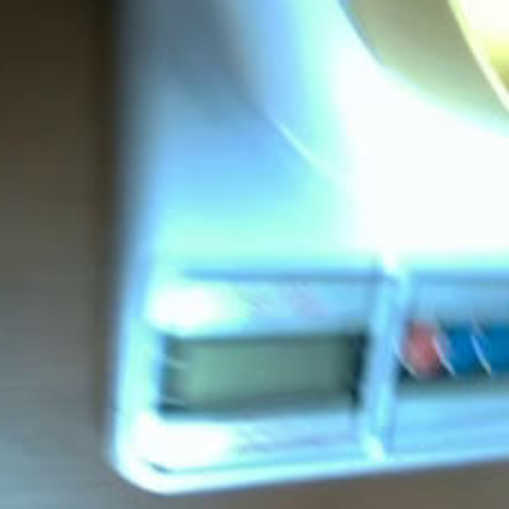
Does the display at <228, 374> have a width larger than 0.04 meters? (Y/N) N
